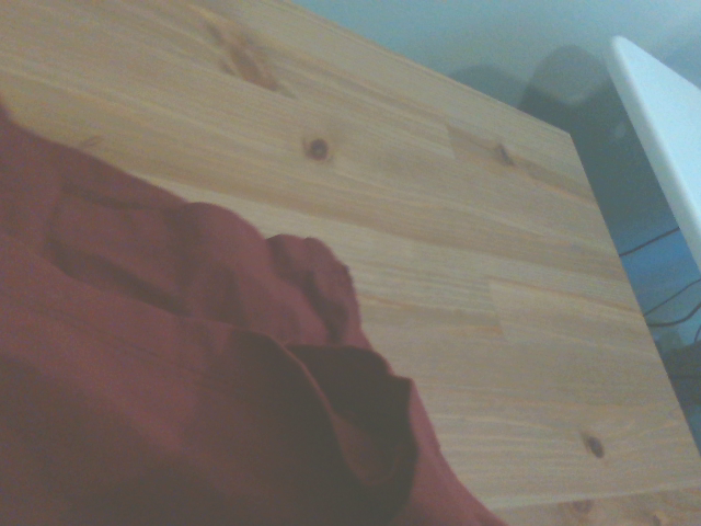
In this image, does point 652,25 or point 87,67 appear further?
point 652,25

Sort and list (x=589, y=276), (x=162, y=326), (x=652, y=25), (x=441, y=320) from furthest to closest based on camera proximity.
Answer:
(x=652, y=25), (x=589, y=276), (x=441, y=320), (x=162, y=326)

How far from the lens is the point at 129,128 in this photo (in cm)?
30.9

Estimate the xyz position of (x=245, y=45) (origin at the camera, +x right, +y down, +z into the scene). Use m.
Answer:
(-0.060, -0.133, 0.392)

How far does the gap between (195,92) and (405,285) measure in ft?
0.506

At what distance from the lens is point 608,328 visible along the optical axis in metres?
0.496

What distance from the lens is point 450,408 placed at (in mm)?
349

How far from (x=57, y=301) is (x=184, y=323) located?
1.85 inches

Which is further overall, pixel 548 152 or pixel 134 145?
pixel 548 152

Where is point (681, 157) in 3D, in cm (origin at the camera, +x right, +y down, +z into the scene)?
(37.8, -12.8, 75.5)

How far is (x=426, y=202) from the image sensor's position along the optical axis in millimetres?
430

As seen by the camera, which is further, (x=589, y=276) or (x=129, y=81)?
(x=589, y=276)

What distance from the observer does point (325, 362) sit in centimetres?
27.7

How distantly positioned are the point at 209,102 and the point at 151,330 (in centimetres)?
14.8

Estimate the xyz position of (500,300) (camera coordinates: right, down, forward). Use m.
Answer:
(0.098, 0.019, 0.427)

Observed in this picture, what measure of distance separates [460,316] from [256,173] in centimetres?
14.6

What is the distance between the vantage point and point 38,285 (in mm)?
237

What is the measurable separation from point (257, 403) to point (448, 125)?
0.305m

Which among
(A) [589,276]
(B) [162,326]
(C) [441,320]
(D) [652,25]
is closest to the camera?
(B) [162,326]

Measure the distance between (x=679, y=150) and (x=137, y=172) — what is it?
66.7 centimetres

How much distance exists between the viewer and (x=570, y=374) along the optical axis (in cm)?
43.5

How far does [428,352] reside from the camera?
360 mm

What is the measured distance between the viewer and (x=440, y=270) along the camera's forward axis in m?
0.404
